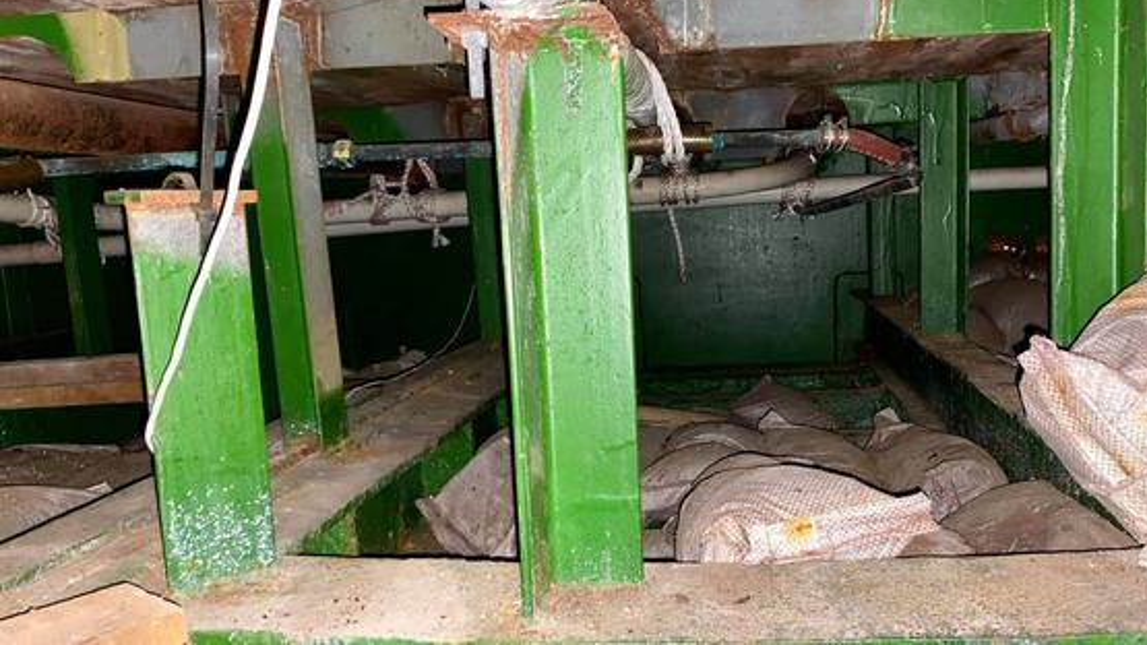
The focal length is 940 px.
[request] Is the insulated pipe at 722,182's width under 0.023m? Answer yes or no.
[reply] No
